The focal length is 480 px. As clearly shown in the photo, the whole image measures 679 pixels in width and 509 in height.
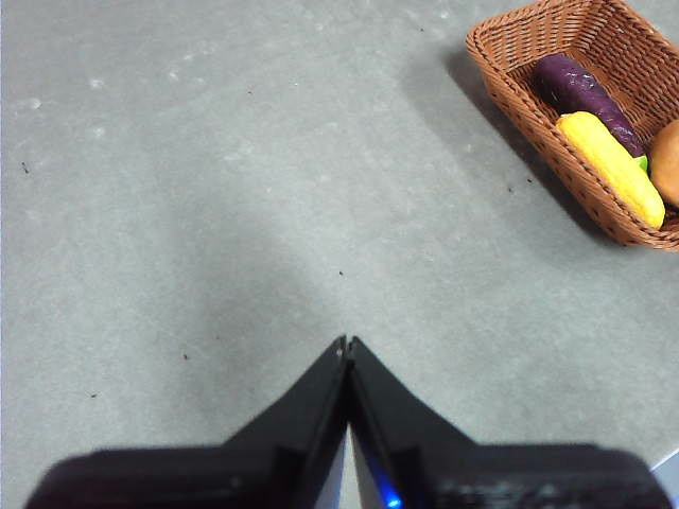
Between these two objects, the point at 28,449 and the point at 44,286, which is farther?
the point at 44,286

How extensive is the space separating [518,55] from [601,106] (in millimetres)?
114

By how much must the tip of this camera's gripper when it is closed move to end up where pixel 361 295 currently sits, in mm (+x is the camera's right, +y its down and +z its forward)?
(12, 8, 291)

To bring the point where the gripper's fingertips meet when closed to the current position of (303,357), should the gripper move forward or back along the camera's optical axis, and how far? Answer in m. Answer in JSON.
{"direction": "forward", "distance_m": 0.264}

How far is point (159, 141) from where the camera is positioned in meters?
0.50

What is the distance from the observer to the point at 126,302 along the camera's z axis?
16.31 inches

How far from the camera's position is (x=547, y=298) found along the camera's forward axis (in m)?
0.43

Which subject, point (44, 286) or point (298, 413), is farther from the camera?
point (44, 286)

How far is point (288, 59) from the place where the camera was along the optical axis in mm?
558

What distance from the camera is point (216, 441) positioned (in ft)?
1.20

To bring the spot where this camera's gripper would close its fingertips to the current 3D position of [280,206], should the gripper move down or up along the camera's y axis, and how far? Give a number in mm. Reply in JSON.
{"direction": "up", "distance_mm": 74}

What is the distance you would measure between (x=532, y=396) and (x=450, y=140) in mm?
266

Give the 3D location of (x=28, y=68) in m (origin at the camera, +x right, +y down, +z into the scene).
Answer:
(-0.358, -0.210, 0.541)

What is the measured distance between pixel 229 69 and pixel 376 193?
0.763ft

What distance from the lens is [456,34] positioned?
1.927 ft

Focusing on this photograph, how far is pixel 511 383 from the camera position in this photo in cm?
39.2

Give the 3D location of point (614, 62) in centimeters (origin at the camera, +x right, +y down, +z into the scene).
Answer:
(29.4, -21.3, 53.2)

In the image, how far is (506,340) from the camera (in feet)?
1.34

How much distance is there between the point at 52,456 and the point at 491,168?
0.46m

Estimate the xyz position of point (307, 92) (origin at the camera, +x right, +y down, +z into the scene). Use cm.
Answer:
(-4.5, -18.0, 53.4)

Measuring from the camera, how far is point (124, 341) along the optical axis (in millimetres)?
399

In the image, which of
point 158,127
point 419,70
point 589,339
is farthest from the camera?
point 419,70

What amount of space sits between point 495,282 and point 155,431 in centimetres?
30.7

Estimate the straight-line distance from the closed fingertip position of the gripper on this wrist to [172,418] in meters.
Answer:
0.29

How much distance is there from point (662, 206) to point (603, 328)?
11.8 centimetres

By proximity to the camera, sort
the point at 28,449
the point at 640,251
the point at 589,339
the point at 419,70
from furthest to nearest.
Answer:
the point at 419,70, the point at 640,251, the point at 589,339, the point at 28,449

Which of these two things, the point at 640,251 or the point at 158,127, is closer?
the point at 640,251
